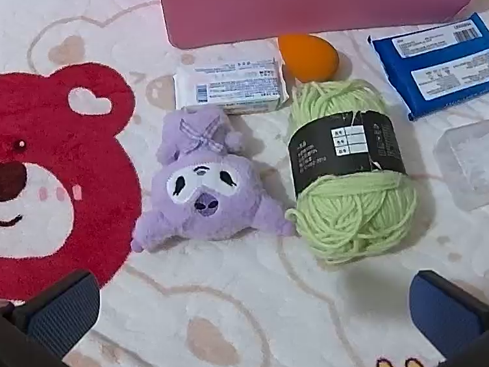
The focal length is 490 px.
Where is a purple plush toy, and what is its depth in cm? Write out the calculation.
Location: (203, 196)
Edges: (202, 149), (213, 240)
Apparent size = √((213 - 202)² + (240 - 149)²) = 92 px
Physical size ≈ 6.1 cm
Depth = focal length · physical size / apparent size = 490 · 6.1 / 92 = 32.5 cm
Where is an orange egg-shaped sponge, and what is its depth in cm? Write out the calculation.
Location: (311, 58)
Edges: (282, 57), (338, 57)
Apparent size = 338 - 282 = 56 px
Physical size ≈ 4.5 cm
Depth = focal length · physical size / apparent size = 490 · 4.5 / 56 = 39.4 cm
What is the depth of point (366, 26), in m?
0.42
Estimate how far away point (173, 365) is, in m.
0.29
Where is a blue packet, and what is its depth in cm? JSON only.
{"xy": [438, 67], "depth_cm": 38.9}
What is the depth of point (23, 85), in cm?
38.9
